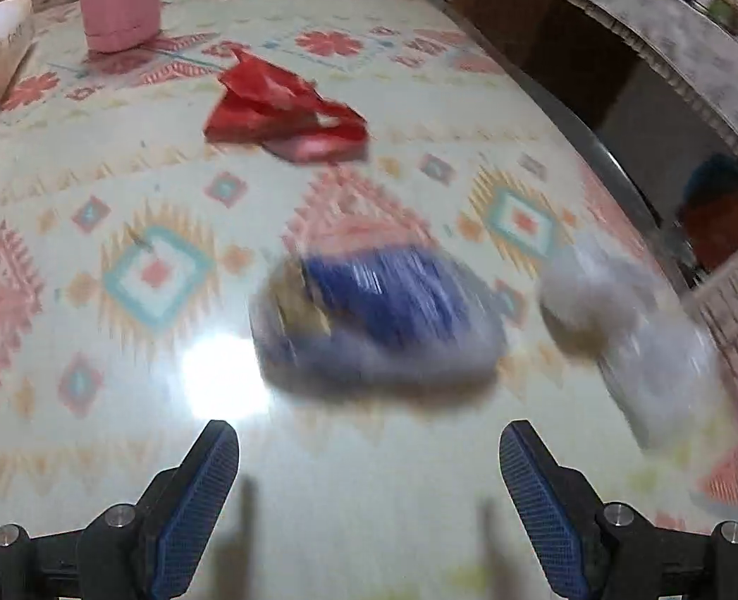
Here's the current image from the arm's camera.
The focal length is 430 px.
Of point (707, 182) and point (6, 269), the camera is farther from point (707, 182).
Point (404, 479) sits 14 cm from the camera.
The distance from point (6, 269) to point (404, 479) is 20 cm.
